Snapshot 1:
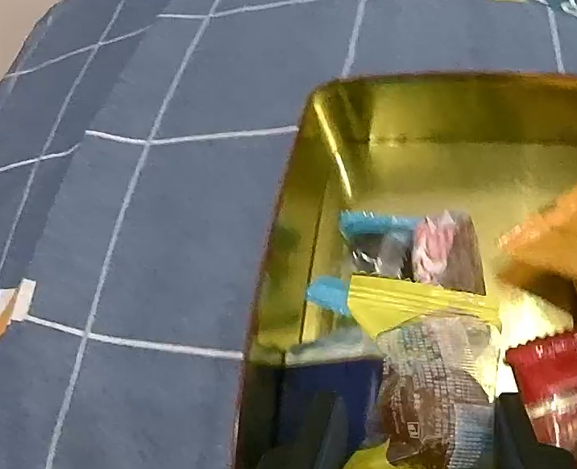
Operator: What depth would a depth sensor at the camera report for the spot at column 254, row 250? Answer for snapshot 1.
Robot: The camera is 0.243 m from the spot at column 254, row 250.
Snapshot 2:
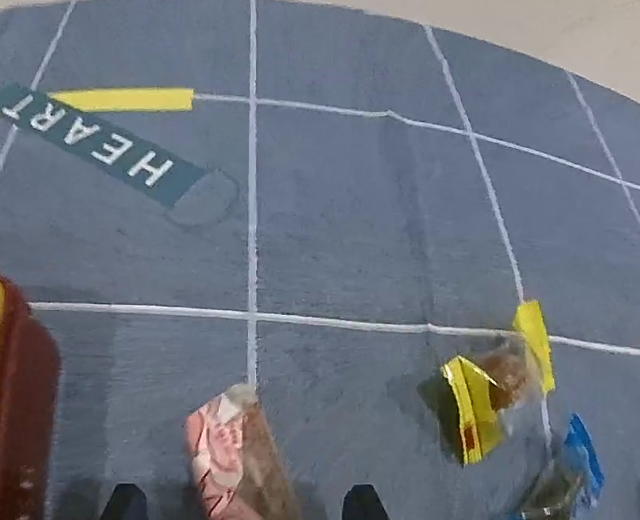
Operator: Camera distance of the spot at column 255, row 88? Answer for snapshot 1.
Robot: About 0.301 m from the camera.
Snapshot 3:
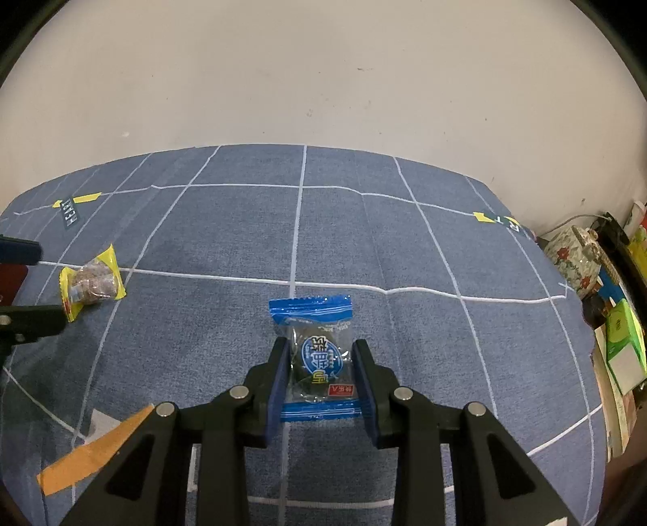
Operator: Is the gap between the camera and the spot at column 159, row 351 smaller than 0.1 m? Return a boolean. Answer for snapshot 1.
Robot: False
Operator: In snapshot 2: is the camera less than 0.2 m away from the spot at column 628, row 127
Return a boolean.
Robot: False
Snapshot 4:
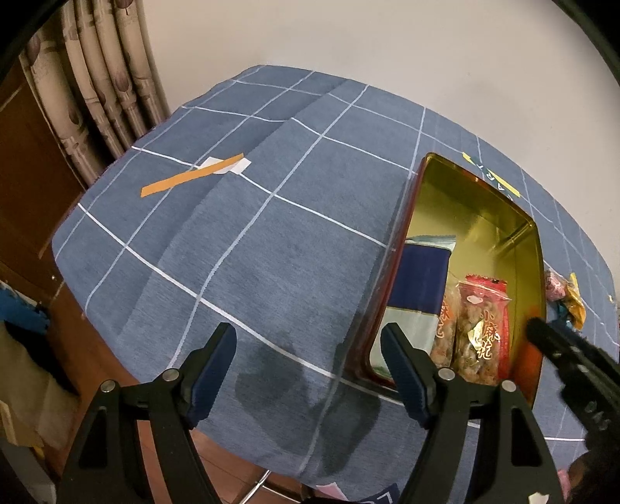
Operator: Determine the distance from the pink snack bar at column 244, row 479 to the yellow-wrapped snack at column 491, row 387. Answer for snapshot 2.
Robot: I'd say 0.092 m.
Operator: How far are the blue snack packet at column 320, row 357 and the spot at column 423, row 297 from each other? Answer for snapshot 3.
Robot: I'd say 0.093 m.
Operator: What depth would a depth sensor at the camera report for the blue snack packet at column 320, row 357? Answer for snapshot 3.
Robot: Depth: 0.104 m.
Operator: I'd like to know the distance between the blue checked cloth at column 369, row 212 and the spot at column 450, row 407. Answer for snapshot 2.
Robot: The distance is about 0.092 m.
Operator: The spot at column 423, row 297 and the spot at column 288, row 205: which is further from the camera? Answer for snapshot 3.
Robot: That would be the spot at column 288, row 205.
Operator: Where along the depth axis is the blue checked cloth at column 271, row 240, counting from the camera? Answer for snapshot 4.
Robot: The camera is 0.206 m from the blue checked cloth at column 271, row 240.
